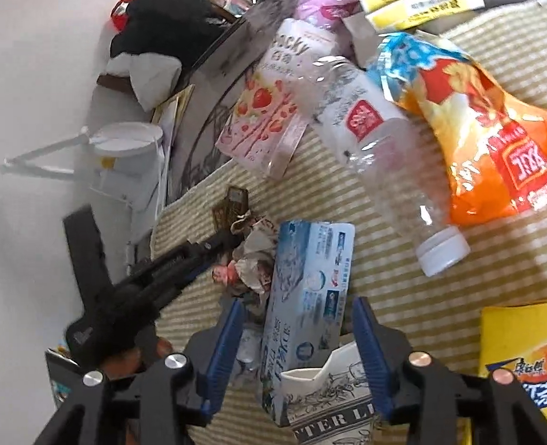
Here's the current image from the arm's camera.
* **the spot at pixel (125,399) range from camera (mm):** 65
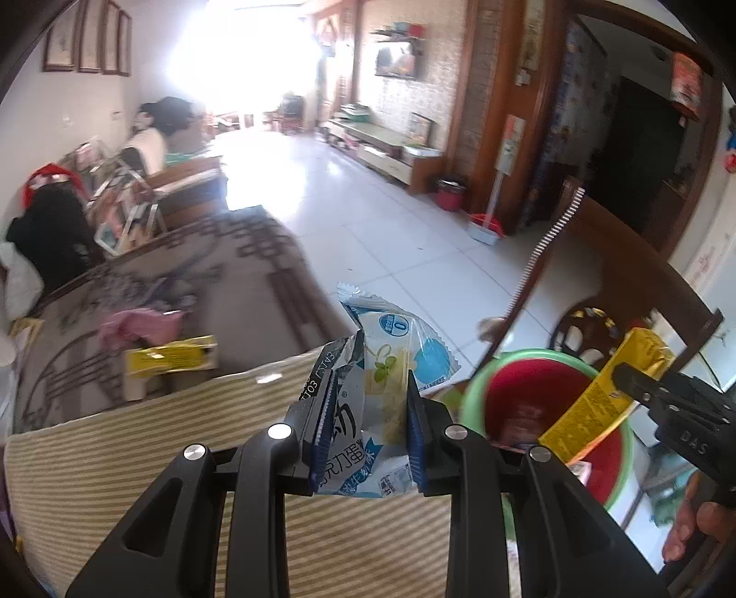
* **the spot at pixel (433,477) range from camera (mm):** 63
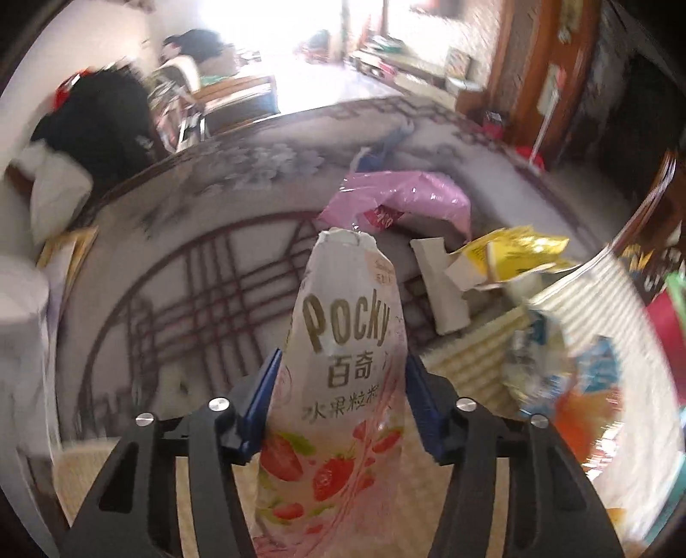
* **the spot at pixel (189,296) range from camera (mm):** 200
